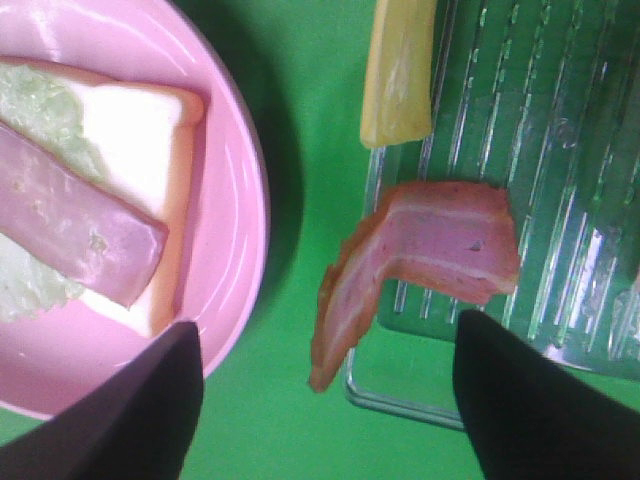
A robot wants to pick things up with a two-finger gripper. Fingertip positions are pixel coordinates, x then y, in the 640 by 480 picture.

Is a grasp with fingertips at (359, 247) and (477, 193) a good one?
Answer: No

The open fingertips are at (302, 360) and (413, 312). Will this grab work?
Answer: Yes

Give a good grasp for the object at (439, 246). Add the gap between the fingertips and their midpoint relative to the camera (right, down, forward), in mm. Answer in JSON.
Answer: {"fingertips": [[286, 281], [401, 304]], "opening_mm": 36, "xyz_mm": [7, 22, 154]}

